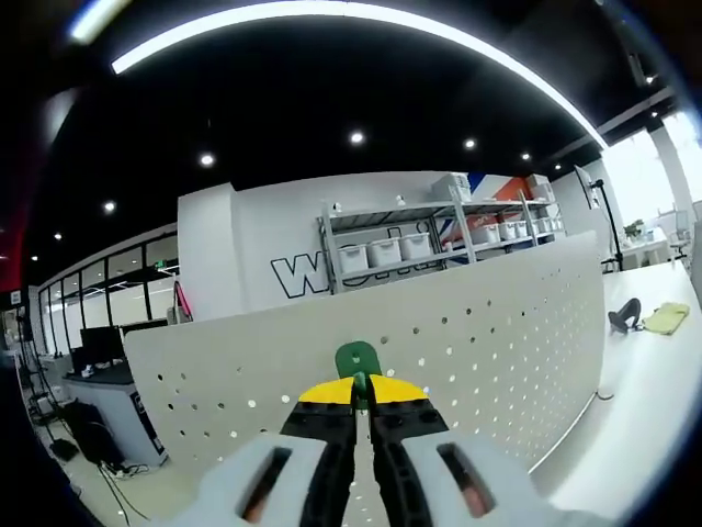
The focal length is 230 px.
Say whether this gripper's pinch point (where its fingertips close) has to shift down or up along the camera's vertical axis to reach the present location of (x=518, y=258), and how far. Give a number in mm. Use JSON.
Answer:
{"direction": "up", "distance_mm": 61}

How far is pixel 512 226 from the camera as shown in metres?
2.70

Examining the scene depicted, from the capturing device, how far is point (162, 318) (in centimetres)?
234.3

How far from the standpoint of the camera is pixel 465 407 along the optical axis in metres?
0.17

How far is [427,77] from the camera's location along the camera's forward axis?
5.664 ft

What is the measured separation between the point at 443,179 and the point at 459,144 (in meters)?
0.86

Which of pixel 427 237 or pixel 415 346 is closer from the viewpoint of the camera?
pixel 415 346

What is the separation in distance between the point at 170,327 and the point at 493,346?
0.27 meters

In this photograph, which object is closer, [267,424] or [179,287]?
[267,424]

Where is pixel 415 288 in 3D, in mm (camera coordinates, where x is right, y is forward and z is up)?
(43, 167, -14)

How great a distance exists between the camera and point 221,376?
129 millimetres

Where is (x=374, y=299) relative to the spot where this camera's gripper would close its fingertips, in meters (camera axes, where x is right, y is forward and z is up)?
(0.015, 0.035, 0.029)

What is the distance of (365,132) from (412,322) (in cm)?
284.5

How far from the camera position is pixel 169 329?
12.4 cm

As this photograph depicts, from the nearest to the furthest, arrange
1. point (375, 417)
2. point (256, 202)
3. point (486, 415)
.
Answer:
point (375, 417) → point (486, 415) → point (256, 202)

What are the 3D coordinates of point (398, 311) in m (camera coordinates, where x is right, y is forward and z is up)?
(0.030, 0.162, -0.030)

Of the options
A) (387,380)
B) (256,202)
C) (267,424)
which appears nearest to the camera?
(387,380)

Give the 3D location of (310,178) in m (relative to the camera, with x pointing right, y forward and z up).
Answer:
(-0.585, 2.759, 1.147)

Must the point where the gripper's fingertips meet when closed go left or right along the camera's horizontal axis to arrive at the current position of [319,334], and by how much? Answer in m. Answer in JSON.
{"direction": "left", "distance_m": 0.022}

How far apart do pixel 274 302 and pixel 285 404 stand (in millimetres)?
2456

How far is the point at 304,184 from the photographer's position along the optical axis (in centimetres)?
270.7

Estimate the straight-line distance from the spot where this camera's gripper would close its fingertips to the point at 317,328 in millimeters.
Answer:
36

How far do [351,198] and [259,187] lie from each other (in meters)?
1.18

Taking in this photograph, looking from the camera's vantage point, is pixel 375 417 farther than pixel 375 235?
No

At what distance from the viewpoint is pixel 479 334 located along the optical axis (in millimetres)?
176

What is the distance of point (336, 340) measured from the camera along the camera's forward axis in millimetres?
150

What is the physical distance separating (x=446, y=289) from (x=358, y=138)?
2622 millimetres
